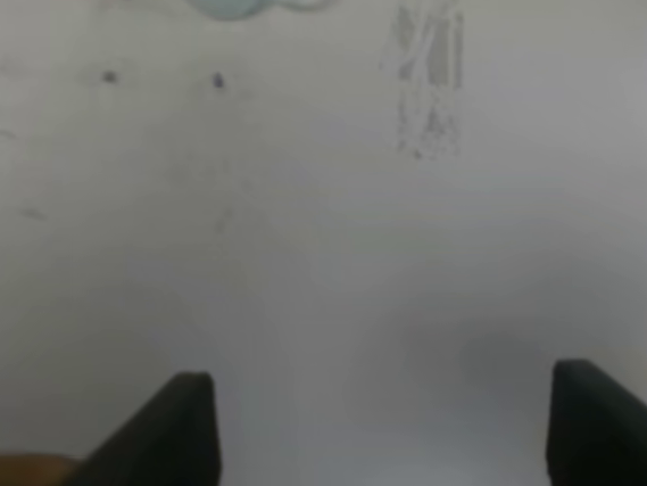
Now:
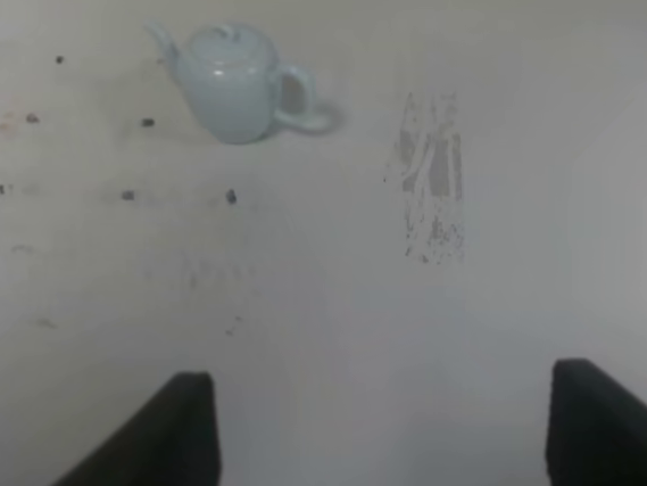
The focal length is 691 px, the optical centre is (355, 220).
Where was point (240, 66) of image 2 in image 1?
out of view
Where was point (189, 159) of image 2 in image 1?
[172, 37]
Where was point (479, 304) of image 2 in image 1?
[471, 202]
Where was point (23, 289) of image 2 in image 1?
[7, 177]
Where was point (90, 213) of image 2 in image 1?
[70, 96]
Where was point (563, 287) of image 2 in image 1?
[558, 186]
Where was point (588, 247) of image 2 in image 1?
[587, 143]
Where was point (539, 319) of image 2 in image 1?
[531, 219]
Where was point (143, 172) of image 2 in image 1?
[124, 51]
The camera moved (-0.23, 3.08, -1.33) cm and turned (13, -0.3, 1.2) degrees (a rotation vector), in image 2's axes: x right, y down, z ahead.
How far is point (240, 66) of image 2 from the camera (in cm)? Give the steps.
Same point in image 1: out of view, so can't triangulate
Depth ≈ 44.8 cm
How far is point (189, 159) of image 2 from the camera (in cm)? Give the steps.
Same point in image 1: (172, 37)
Lens distortion: small
With the camera's turn undone = (172, 37) rotated by (-13, 0.3, -1.2) degrees = (180, 202)
Disparity in y = 202 − 159 = 43 px
Pixels from centre = 202 − 220 = -18 px
Depth = (focal length × move down − pixels from centre × move ahead) / disparity = (691 × 3.08 − (-18) × (-1.33)) / 43 = (2128.28 − 23.94) / 43 = 2104.34 / 43 = 48.9 cm
